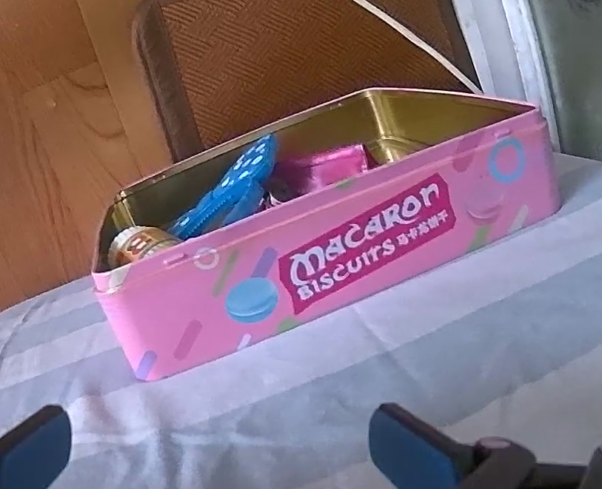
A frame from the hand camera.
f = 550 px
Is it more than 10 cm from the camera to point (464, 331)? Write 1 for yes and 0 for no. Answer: 1
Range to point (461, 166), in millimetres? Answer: Its depth is about 307 mm.
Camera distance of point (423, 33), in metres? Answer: That's 0.596 m.
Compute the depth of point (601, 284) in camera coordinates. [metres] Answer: Somewhere near 0.247 m.
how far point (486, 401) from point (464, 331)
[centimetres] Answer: Best guess: 5.2 cm.
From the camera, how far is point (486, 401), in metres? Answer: 0.204 m, roughly.
